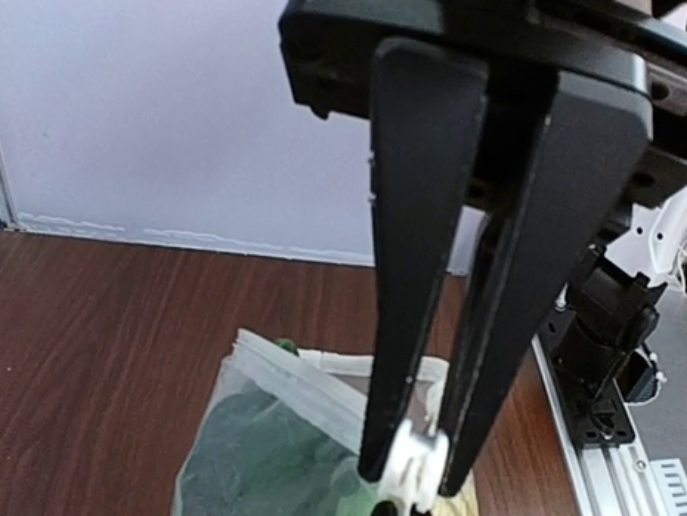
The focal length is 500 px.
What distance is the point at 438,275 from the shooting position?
8.2cm

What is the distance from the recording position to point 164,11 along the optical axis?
0.484 metres

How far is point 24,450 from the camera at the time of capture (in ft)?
1.141

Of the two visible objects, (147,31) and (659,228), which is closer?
(659,228)

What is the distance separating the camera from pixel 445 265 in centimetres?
8.2

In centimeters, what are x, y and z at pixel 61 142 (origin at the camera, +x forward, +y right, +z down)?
(57.5, -37.4, -15.0)

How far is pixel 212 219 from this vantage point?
0.640m

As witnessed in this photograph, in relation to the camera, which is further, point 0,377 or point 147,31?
point 147,31

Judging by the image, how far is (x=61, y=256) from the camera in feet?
1.815

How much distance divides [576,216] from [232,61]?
0.517 metres

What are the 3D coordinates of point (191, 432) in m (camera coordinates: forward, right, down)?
(0.391, -0.131, 0.146)

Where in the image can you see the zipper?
[299, 380]

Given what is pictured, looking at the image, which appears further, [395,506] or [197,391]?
[197,391]

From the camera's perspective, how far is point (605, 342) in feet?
1.342

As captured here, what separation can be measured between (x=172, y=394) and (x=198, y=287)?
14.6 centimetres

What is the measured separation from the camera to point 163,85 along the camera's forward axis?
0.534 metres

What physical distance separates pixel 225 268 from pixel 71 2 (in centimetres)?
37.1

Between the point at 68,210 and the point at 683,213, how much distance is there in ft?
2.396
